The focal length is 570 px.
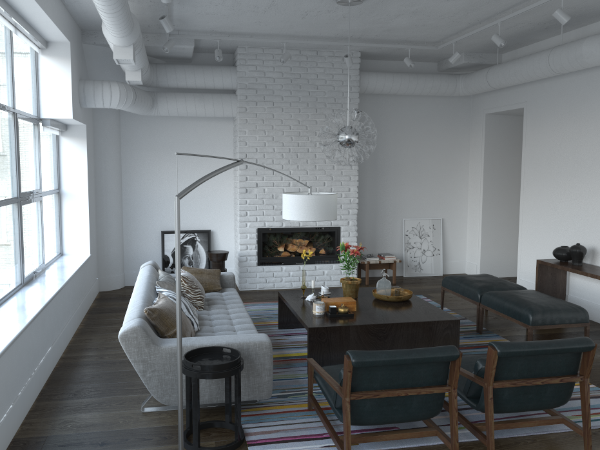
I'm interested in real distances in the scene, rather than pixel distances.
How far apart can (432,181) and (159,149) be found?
408cm

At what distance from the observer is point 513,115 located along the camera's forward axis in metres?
8.47

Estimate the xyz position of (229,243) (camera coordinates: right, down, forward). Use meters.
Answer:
(-1.01, 0.26, 8.19)

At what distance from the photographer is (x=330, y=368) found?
389 centimetres

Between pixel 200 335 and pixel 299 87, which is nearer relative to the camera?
pixel 200 335

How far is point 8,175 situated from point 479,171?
879 inches

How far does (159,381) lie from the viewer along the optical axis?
3625 mm

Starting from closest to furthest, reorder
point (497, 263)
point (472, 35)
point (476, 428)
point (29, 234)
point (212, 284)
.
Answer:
point (476, 428) < point (212, 284) < point (472, 35) < point (497, 263) < point (29, 234)

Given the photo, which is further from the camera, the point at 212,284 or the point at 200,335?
the point at 212,284

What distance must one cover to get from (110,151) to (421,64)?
4.66 meters

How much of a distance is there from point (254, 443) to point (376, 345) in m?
1.56

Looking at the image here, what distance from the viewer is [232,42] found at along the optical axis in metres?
7.20

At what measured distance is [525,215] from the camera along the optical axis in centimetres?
750

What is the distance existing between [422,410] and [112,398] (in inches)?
88.1

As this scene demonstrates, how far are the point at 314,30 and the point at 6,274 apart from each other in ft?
73.0

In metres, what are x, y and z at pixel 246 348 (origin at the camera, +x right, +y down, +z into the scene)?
(-0.35, 0.81, 3.73)

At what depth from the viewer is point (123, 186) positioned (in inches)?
307

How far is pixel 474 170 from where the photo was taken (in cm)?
873

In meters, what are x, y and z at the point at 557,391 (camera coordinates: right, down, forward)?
(1.53, 0.99, 3.43)

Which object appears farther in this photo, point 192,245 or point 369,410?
point 192,245

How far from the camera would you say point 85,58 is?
6.78m

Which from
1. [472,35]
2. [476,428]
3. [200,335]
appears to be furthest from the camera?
[472,35]

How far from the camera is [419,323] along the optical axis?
4741mm
